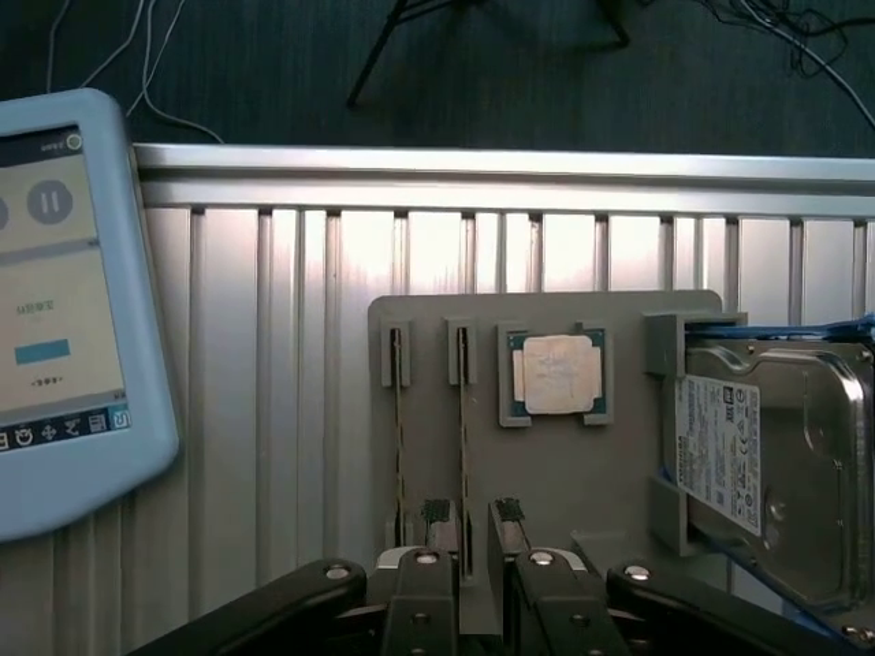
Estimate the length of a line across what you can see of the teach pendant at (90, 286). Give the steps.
Real span ≈ 22.4 cm
Endpoints: (90, 89), (90, 513)
Span in pixels = 513 − 89 = 424 px
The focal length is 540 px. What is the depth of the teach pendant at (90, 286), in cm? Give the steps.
Distance from the camera = focal length × real span ÷ span in pixels = 540 × 22.4 ÷ 424 = 28.5 cm
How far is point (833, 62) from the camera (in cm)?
116.1
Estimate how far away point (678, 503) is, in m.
0.278
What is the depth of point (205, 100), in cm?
113.5
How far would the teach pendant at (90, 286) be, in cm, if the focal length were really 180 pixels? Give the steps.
Distance from the camera = focal length × real span ÷ span in pixels = 180 × 22.4 ÷ 424 = 9.5 cm
